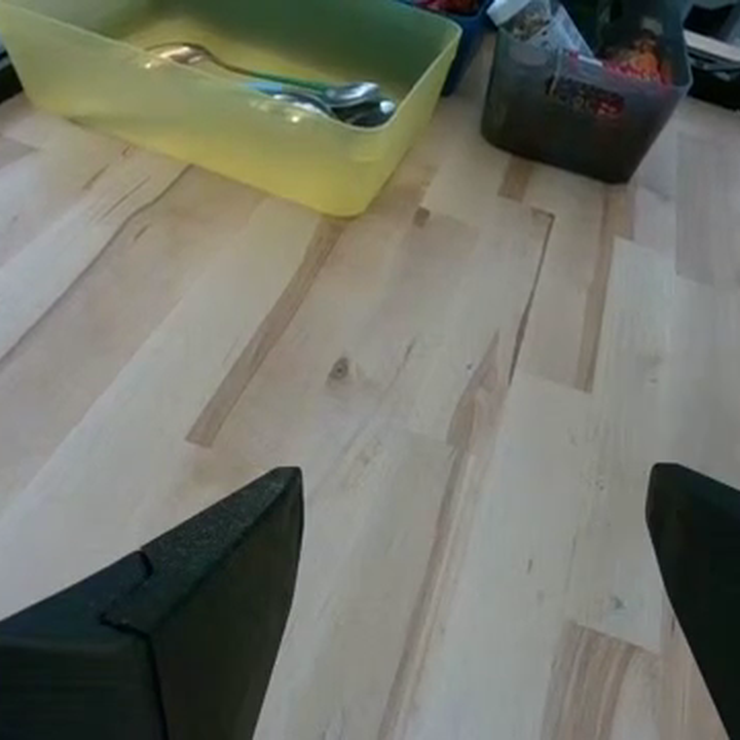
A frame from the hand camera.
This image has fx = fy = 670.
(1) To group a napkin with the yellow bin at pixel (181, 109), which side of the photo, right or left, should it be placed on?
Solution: Left
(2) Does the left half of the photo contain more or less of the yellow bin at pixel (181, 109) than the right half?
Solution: More
